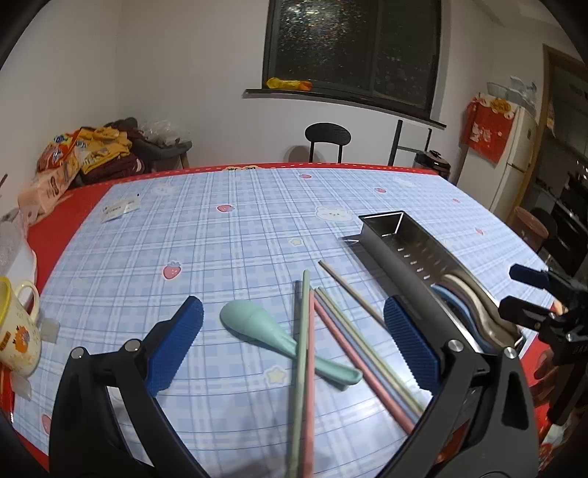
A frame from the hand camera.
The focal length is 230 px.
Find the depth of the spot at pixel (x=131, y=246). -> 276 mm
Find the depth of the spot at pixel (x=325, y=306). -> 230 mm
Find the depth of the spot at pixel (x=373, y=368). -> 172 mm
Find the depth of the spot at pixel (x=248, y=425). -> 128 mm
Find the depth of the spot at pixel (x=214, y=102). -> 1002 mm
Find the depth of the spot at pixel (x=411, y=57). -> 1157 mm
